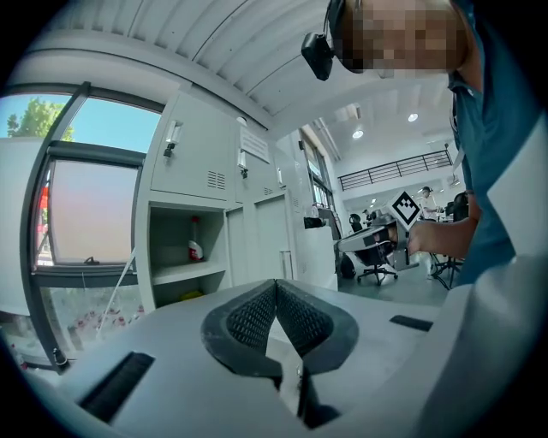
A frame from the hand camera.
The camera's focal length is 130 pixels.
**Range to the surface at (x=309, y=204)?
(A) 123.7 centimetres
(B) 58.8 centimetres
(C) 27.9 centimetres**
(A)

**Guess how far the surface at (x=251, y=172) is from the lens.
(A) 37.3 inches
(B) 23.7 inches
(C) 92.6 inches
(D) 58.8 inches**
(B)

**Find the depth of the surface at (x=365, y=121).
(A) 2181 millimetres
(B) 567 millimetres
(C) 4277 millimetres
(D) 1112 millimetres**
(C)

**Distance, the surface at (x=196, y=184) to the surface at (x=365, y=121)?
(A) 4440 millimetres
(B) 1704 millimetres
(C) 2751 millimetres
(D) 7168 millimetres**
(D)

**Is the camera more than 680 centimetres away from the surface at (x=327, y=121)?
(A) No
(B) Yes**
(A)

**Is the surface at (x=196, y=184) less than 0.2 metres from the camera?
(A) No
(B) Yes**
(A)

